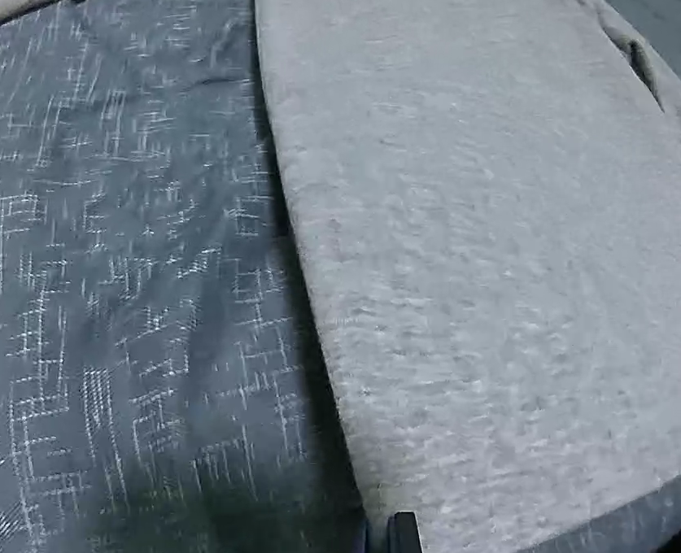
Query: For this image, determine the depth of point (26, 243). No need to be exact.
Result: Around 17 centimetres.
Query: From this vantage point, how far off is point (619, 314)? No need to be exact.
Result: Around 25 centimetres.
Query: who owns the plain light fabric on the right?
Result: can't tell from the photo
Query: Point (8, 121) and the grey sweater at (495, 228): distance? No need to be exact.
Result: Around 24 centimetres.
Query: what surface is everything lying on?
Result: blue-grey cloth with pale line pattern
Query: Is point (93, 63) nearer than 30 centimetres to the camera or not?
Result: Yes.
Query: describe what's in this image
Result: A light grey piece of soft fabric, possibly a garment, lies over a blue-grey cloth with a pattern of thin pale lines, with dark gripper tips at the bottom edge.
